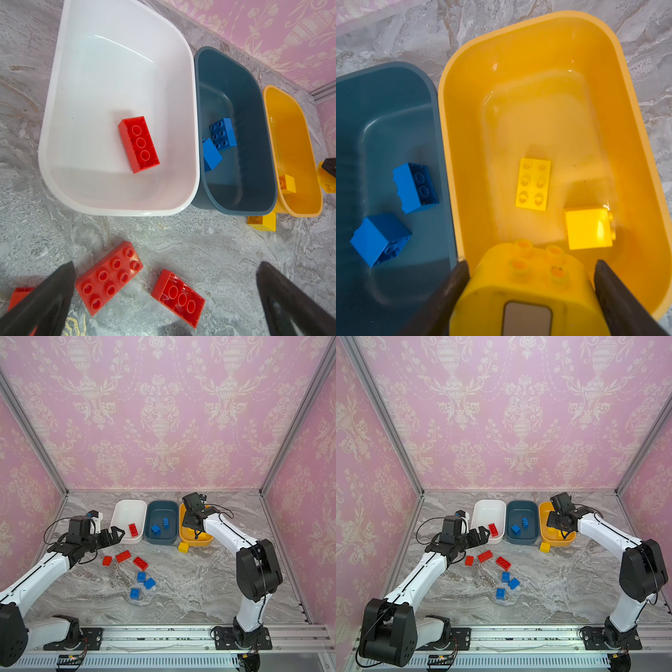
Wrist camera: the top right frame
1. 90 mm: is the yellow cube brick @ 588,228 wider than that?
no
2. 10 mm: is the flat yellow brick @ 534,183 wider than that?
yes
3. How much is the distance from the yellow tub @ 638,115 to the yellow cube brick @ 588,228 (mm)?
98 mm
